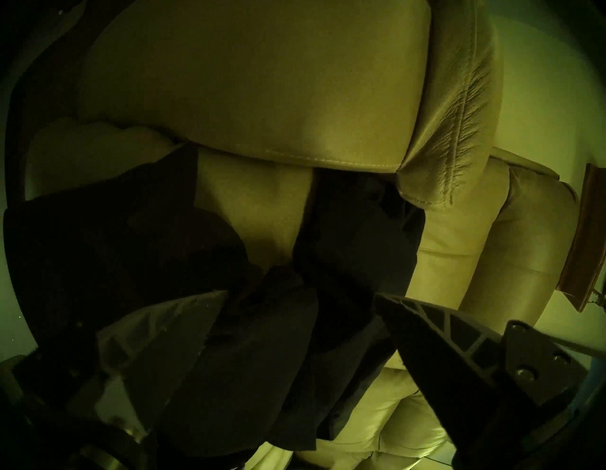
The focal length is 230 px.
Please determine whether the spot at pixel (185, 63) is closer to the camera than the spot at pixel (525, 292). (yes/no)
Yes
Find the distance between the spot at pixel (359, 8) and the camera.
10.1cm
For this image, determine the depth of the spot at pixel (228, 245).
16.1cm
